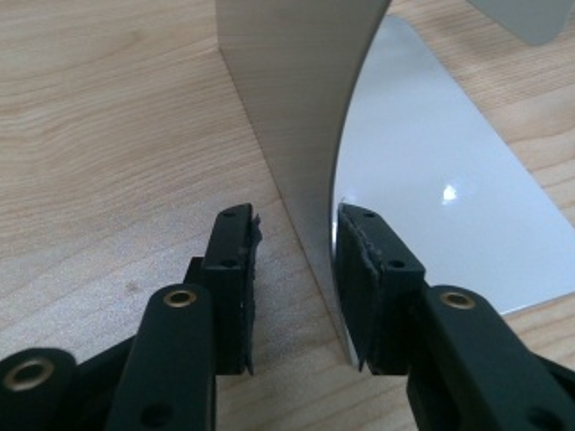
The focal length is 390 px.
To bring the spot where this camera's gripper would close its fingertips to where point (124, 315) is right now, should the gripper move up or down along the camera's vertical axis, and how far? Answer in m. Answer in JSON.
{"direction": "down", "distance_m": 0.019}

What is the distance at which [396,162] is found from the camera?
0.139m

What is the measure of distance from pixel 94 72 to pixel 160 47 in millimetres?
30

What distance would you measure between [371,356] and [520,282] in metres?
0.068

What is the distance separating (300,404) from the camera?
0.095 m

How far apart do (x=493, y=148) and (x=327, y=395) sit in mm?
107

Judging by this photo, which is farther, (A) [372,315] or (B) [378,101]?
(B) [378,101]

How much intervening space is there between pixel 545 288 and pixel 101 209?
0.442 ft

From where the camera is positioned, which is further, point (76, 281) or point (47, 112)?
point (47, 112)

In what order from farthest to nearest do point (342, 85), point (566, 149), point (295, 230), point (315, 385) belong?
1. point (566, 149)
2. point (295, 230)
3. point (315, 385)
4. point (342, 85)

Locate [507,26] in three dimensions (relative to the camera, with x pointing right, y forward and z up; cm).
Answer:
(9.8, 18.2, 8.5)

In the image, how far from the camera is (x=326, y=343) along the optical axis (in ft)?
0.340

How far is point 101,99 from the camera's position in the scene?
0.142m

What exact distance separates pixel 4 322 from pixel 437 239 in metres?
0.126

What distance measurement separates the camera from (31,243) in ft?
0.360

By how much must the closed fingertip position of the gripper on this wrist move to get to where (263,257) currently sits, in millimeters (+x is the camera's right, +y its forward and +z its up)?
(-8, 1, -5)

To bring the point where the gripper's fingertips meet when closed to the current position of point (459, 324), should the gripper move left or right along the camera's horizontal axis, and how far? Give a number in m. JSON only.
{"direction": "right", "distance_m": 0.026}

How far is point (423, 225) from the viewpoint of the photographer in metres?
0.126

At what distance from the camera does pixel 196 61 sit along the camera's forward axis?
0.520 feet

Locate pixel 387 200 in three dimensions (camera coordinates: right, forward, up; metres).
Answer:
(0.032, 0.130, 0.005)

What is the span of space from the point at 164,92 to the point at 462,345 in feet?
0.436

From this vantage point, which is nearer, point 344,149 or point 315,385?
point 315,385

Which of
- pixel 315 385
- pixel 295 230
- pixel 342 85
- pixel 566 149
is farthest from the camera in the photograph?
pixel 566 149

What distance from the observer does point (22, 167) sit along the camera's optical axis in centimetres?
12.3

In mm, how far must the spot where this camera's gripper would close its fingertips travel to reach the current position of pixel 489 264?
60

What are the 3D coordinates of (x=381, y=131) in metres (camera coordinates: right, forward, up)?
(0.034, 0.146, 0.031)

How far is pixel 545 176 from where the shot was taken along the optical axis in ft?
0.465
